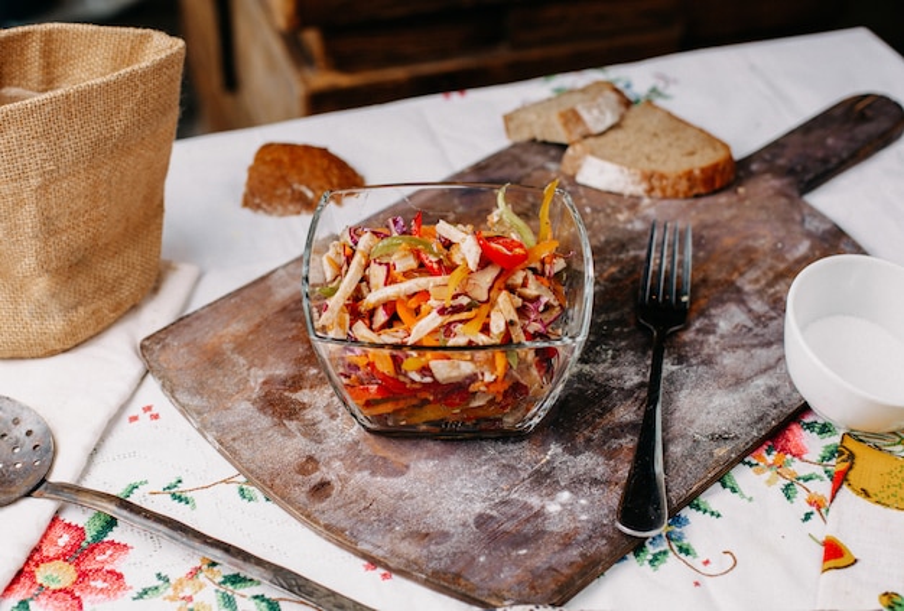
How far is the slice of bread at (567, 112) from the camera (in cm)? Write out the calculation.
Opposite edges: (507, 138), (627, 97)
Physical size: about 8.5 cm
Apparent size = sqrt((627 - 507)^2 + (138 - 97)^2) = 127 px
Focal length: about 1560 px
Depth = focal length * physical size / apparent size = 1560 * 8.5 / 127 = 104.4 cm
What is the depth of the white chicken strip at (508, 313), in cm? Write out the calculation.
Opposite edges: (501, 291), (517, 342)
Physical size: about 2.9 cm
Apparent size = sqrt((517 - 501)^2 + (342 - 291)^2) = 53 px
Depth = focal length * physical size / apparent size = 1560 * 2.9 / 53 = 85.4 cm
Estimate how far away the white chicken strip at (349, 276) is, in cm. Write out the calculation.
Opposite edges: (373, 233), (325, 328)
Physical size: about 5.8 cm
Apparent size = sqrt((373 - 325)^2 + (328 - 233)^2) = 106 px
Depth = focal length * physical size / apparent size = 1560 * 5.8 / 106 = 85.4 cm
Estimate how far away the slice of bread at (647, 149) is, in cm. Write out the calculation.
Opposite edges: (563, 154), (734, 173)
Physical size: about 11.1 cm
Apparent size = sqrt((734 - 563)^2 + (173 - 154)^2) = 172 px
Depth = focal length * physical size / apparent size = 1560 * 11.1 / 172 = 100.7 cm
